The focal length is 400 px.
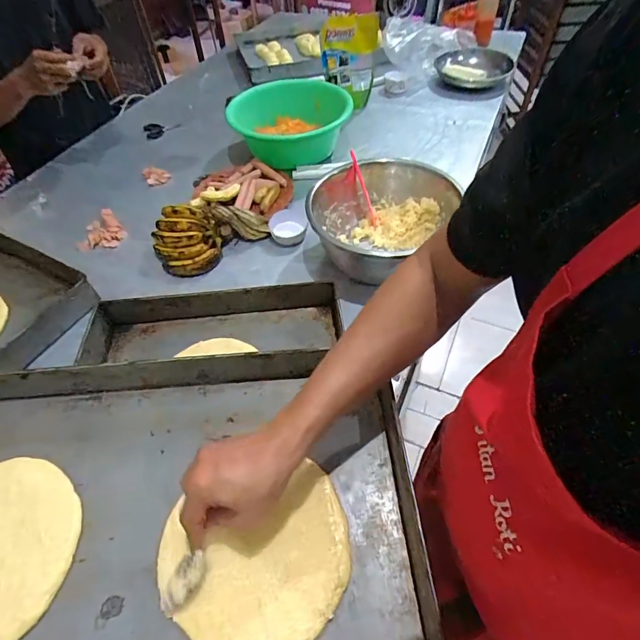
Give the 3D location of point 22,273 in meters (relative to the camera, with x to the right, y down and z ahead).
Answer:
(-0.593, -0.094, 0.797)

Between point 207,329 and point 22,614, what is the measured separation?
0.421m

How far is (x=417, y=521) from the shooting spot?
455 millimetres

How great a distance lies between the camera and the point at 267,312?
2.387 feet

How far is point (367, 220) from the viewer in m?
0.861

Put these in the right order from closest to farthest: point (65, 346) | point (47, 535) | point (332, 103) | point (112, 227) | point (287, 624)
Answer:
point (287, 624) → point (47, 535) → point (65, 346) → point (112, 227) → point (332, 103)

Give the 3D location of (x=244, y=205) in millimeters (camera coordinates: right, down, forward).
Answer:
(-171, -259, 903)

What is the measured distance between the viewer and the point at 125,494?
0.494 metres

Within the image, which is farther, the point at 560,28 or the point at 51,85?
the point at 560,28

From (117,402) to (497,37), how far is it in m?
1.867

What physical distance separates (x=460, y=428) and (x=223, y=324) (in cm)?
46.3

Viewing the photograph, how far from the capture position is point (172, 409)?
55.2cm

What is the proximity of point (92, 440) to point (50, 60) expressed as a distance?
2.678 feet

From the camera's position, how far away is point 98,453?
51.9 centimetres

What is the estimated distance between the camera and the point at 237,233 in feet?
2.779

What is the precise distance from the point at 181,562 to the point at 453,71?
1.466m

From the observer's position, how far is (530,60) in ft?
6.300

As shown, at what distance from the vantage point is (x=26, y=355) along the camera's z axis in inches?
25.69

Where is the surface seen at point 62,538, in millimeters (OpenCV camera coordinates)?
(-289, 244, 451)

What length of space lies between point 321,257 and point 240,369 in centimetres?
36.2

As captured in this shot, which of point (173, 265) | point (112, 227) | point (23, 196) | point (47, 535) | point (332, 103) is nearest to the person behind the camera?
point (47, 535)

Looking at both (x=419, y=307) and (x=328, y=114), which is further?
(x=328, y=114)
